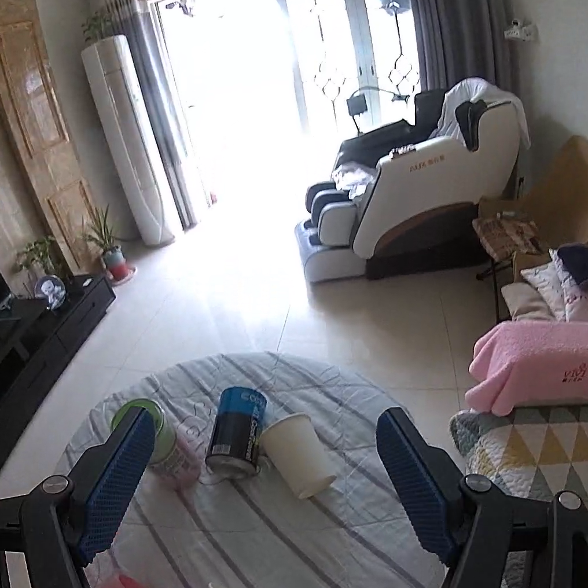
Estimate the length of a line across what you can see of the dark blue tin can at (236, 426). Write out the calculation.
Physical span: about 12.3 cm
Edge pixels: (229, 478), (242, 386)
Span in pixels = sqrt((242 - 229)^2 + (478 - 386)^2) = 93 px
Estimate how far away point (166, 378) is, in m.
0.600
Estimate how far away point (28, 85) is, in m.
1.518
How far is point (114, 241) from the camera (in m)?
2.680
